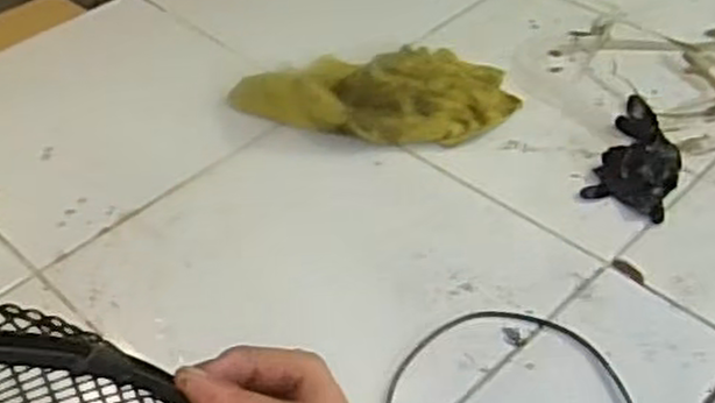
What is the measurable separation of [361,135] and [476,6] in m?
0.381

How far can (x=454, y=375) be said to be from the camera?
754 mm

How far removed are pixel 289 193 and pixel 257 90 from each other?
0.172 m

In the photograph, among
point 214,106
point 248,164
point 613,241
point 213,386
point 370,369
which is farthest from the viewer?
point 214,106

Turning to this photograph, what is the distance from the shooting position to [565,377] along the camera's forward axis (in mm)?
752

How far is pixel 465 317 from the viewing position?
80.5cm

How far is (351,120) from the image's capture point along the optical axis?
3.256 feet

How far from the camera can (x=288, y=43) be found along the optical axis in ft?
4.019

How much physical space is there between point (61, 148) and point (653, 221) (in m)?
0.683

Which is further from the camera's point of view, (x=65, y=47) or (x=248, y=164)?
(x=65, y=47)

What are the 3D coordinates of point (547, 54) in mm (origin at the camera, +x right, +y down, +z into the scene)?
(255, -197, 1167)

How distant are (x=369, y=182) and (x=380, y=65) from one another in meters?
0.205

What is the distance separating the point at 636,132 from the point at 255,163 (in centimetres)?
43.5

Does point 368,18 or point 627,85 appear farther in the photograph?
point 368,18

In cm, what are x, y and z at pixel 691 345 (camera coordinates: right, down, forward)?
(29.8, 12.9, 77.7)

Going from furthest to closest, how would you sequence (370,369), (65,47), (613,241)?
(65,47) > (613,241) > (370,369)

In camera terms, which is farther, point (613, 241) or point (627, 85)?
point (627, 85)

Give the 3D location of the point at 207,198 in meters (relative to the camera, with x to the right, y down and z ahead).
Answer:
(-0.167, -0.003, 0.941)

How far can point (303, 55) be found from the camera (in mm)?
1210

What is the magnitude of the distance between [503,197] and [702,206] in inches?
8.05

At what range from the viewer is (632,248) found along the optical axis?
876 mm

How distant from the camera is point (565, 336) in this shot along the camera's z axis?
78.2 cm

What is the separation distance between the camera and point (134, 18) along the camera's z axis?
1269 mm
